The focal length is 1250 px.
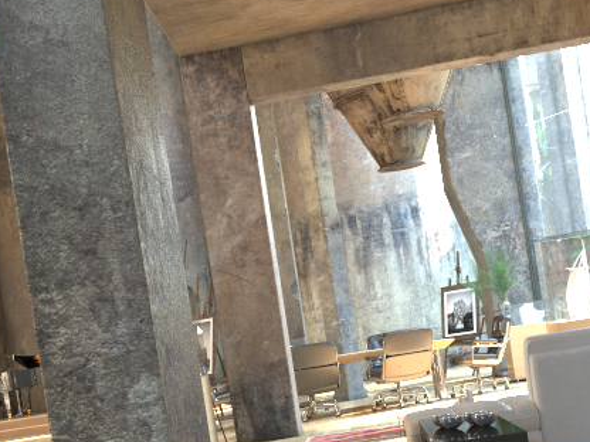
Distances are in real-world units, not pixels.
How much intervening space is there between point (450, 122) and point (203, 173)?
7.19 metres

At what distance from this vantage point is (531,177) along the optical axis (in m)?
26.6

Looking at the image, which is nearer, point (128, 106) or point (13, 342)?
point (128, 106)

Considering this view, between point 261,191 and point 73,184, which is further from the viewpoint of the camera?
point 261,191

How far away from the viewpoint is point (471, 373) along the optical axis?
853 inches

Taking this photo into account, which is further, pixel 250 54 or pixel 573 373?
pixel 250 54

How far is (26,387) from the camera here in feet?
82.5

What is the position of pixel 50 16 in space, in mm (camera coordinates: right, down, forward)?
(-904, -750, 4671)

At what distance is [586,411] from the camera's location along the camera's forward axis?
6.71 metres

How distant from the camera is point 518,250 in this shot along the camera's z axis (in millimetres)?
18564

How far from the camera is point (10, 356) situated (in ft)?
79.5

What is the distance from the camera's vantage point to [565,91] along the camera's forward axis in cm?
2953

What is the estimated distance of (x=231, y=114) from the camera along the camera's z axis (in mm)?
12426

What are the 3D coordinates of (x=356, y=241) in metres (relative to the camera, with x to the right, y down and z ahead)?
(1.23, 0.44, 25.69)

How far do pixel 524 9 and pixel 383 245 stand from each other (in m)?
13.6

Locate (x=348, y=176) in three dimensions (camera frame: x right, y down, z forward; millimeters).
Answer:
(1050, -869, 25808)

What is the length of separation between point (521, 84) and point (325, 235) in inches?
434

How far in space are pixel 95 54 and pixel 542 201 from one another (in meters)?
51.2

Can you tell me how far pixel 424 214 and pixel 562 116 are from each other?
450 cm

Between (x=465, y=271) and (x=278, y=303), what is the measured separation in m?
14.8

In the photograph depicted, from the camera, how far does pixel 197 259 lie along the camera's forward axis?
26984 mm

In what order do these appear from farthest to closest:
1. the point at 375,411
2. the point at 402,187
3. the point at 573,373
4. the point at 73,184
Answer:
1. the point at 402,187
2. the point at 375,411
3. the point at 573,373
4. the point at 73,184

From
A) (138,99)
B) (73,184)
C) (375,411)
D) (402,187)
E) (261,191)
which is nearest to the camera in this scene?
(73,184)
